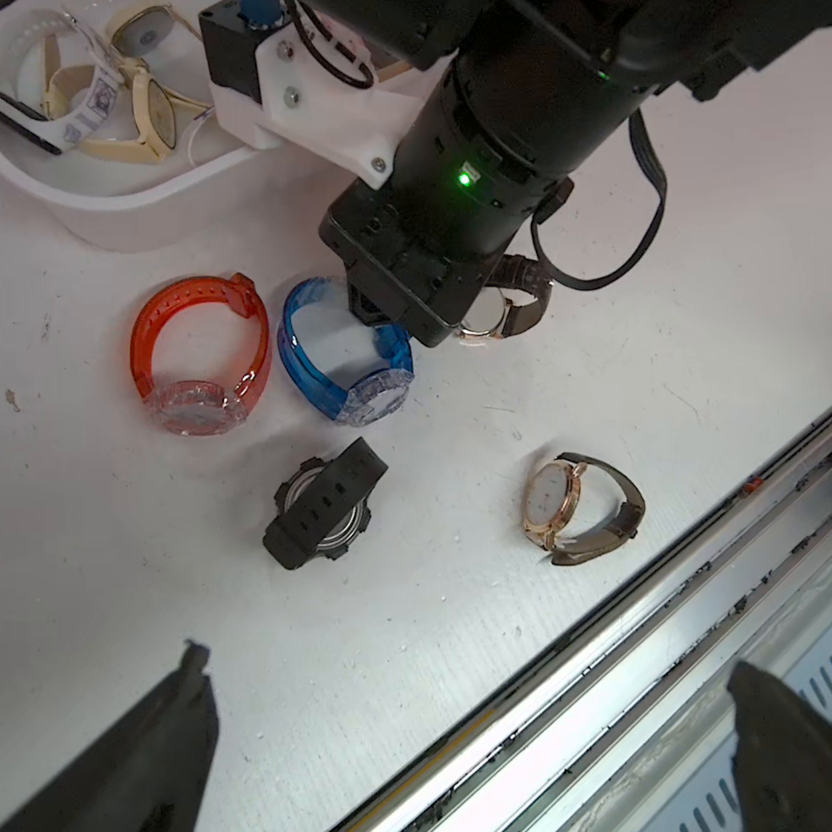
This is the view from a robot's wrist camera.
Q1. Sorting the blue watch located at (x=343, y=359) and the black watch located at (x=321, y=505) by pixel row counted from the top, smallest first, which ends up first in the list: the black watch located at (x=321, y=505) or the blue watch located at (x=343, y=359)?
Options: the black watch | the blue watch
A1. the blue watch

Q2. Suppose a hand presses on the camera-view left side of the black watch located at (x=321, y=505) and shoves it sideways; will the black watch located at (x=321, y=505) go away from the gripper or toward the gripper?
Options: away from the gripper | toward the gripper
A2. toward the gripper

